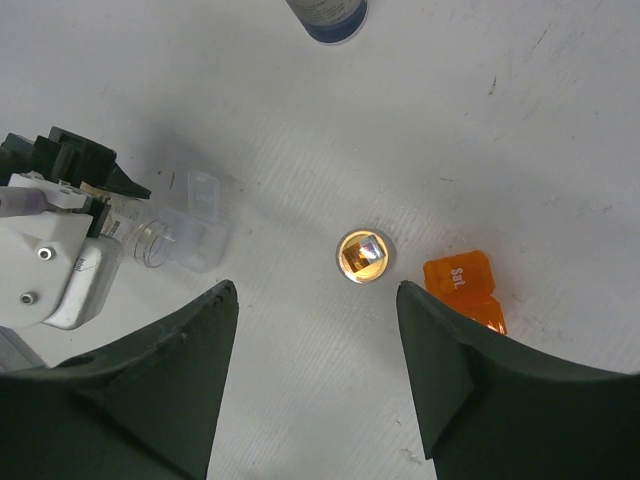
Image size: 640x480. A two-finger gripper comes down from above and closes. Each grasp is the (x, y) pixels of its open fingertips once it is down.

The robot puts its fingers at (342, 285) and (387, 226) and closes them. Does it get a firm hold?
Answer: Yes

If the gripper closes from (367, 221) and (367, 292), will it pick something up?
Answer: Yes

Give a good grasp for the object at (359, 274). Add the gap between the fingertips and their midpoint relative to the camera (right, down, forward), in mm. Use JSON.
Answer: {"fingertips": [[359, 216], [369, 296]], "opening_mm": 58, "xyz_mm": [31, 10, 283]}

